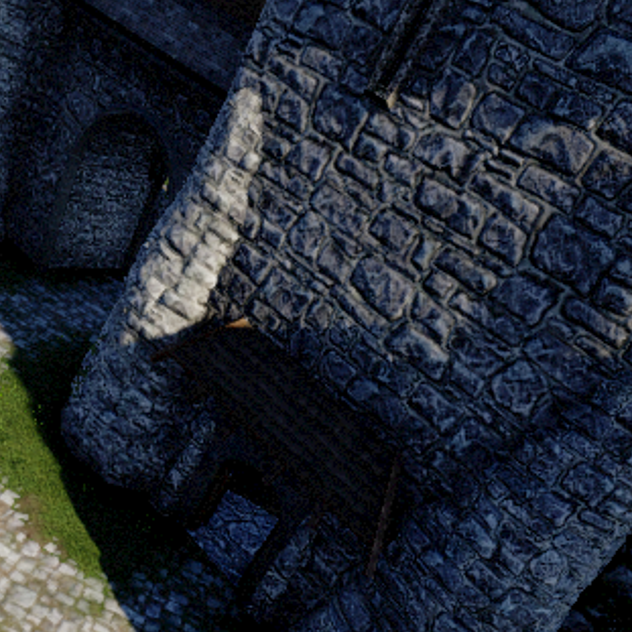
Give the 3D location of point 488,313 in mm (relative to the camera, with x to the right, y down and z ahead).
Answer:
(2705, 42, 10984)

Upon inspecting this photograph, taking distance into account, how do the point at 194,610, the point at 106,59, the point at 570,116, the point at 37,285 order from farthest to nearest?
1. the point at 37,285
2. the point at 106,59
3. the point at 194,610
4. the point at 570,116

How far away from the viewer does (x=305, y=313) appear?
1277cm

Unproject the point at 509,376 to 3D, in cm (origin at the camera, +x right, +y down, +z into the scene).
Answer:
(302, 105, 1084)

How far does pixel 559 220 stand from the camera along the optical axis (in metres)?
10.4

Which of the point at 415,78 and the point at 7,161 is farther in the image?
the point at 7,161

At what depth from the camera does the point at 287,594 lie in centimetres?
1330

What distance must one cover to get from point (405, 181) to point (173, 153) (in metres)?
9.13

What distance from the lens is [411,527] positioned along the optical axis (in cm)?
1148

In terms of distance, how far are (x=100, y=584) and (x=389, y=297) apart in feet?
26.1

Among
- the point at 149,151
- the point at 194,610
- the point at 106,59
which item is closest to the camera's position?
the point at 194,610

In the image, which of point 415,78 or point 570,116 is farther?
point 415,78

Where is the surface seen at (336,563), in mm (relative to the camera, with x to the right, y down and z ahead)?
(376, 4985, 12643)

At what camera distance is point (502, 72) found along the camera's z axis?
1079cm

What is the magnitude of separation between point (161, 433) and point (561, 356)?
28.9ft

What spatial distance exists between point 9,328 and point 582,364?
600 inches

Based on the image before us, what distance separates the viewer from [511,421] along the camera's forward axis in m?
10.8

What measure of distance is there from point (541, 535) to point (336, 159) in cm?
724

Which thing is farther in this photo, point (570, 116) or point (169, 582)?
point (169, 582)

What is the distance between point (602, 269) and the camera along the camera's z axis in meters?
10.1

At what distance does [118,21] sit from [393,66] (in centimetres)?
1070

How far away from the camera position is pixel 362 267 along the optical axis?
1211 centimetres

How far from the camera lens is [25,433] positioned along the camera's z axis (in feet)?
48.7
